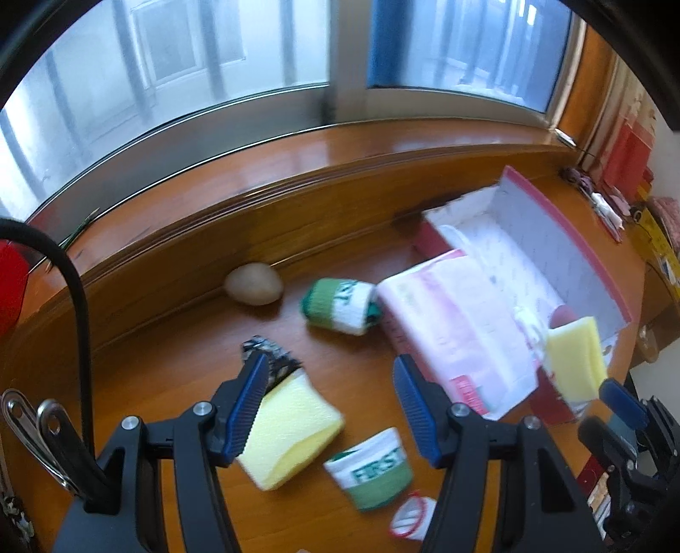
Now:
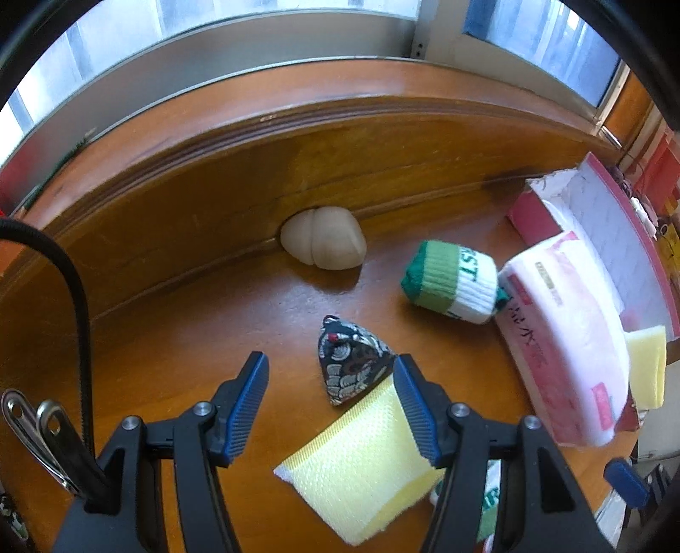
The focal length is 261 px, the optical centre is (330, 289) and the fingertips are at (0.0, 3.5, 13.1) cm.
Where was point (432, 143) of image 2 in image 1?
[336, 201]
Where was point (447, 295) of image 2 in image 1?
[326, 317]
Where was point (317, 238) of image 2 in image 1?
[243, 285]
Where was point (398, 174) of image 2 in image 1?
[307, 230]
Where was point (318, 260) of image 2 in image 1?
[246, 299]
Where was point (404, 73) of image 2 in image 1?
[313, 146]
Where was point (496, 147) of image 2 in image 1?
[404, 187]
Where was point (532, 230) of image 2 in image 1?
[433, 254]
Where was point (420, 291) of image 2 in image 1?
[308, 315]
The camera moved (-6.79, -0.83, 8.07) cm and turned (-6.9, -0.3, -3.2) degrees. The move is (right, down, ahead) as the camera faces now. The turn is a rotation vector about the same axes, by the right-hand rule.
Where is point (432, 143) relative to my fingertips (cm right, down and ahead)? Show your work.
Same point in image 1: (336, 201)
Lens distortion: too large to triangulate
Depth ≈ 15.5 cm
Right of the camera ≈ 7.3 cm
Down from the camera ≈ -10.4 cm
Offset = (right, down, depth) - fingertips = (7.3, -10.4, 15.5) - (0.0, 3.5, 13.1) = (7.3, -13.9, 2.4) cm
Would closing now pinch that exact spot? no
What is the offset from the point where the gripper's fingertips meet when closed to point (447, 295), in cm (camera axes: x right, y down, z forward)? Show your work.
Same point in image 1: (326, 317)
Lens distortion: small
Without the rotation = (326, 317) rotated by (6.9, 0.3, 3.2) degrees = (327, 285)
Disparity in x = 327 - 447 = -120 px
Pixels from centre = 327 - 330 = -3 px
Depth = (focal length · move right - pixels from centre · move ahead) / disparity = (261 · (-6.79) - (-3) · 8.07) / (-120) = (-1772.19 - (-24.21)) / (-120) = -1747.98 / (-120) = 14.6 cm
Right of the camera ≈ 7.1 cm
Down from the camera ≈ 0.4 cm
Offset = (right, down, depth) - fingertips = (7.1, 0.4, 14.6) - (0.0, 3.5, 13.1) = (7.1, -3.1, 1.5) cm
Would closing now pinch that exact spot? no
